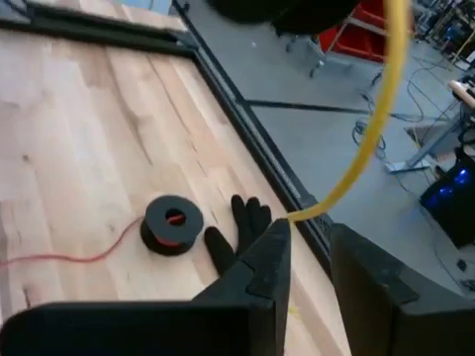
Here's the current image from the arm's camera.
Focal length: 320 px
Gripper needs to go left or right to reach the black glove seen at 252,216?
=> Left.
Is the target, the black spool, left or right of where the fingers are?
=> Left.
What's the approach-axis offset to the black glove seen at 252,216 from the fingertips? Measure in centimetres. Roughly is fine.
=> 32 cm.
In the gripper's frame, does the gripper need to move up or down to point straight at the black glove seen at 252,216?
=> Down.
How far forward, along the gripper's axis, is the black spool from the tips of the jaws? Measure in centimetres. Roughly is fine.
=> 23 cm.
